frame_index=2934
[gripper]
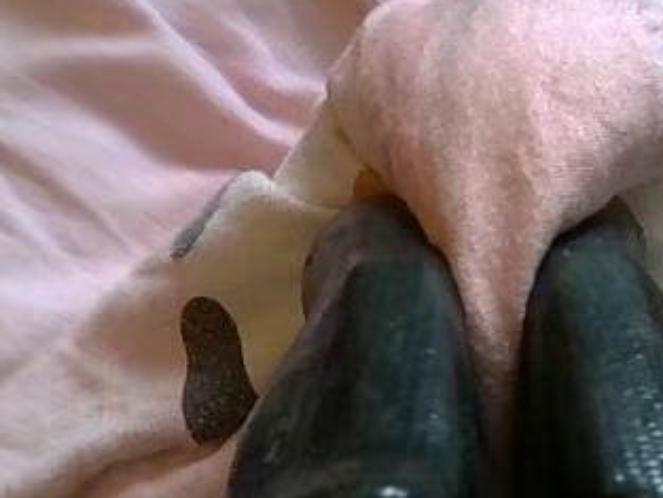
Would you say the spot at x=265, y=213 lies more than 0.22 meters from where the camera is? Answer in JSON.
{"value": false}
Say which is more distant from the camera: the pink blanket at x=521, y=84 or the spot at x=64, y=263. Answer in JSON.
{"value": "spot at x=64, y=263"}
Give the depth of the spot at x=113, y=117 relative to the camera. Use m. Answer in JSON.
{"value_m": 0.202}
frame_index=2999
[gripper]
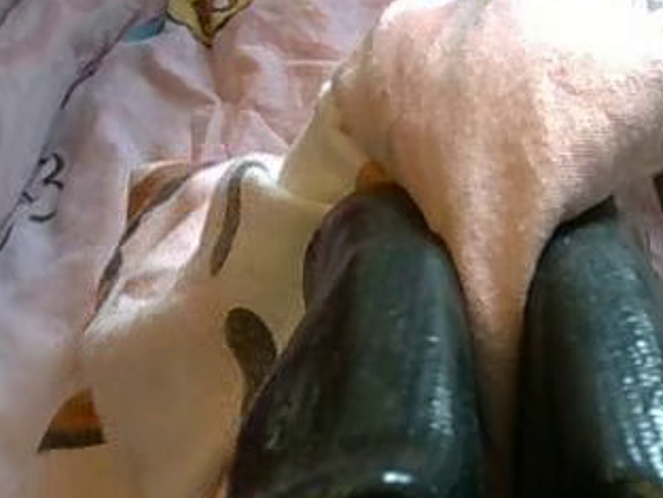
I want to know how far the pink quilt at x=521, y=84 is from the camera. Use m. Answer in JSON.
{"value_m": 0.071}
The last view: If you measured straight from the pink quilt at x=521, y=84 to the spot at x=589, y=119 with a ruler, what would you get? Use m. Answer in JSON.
{"value_m": 0.006}
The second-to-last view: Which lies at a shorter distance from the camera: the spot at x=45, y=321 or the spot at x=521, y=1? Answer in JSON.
{"value": "spot at x=521, y=1"}
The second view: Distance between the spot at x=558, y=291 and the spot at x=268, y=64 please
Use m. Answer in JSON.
{"value_m": 0.461}
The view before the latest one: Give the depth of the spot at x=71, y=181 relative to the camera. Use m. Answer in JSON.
{"value_m": 0.195}
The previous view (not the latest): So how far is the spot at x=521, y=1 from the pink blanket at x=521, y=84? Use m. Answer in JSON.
{"value_m": 0.013}
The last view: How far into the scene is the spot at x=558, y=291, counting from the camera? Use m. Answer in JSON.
{"value_m": 0.061}
